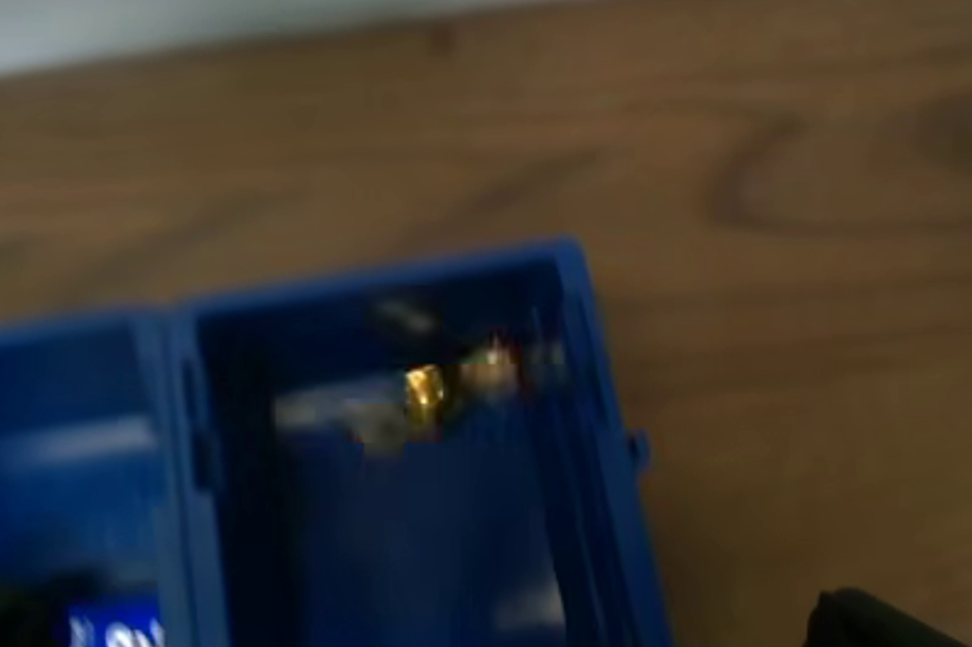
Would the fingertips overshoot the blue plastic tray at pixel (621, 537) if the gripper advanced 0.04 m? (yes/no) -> no
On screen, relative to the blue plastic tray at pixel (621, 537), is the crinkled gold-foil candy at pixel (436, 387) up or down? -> up
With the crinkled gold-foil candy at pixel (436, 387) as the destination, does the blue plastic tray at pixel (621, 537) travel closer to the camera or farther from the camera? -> farther
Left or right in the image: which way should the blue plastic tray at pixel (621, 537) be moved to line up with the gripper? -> left
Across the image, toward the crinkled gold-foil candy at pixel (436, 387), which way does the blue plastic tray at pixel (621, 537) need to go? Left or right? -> left
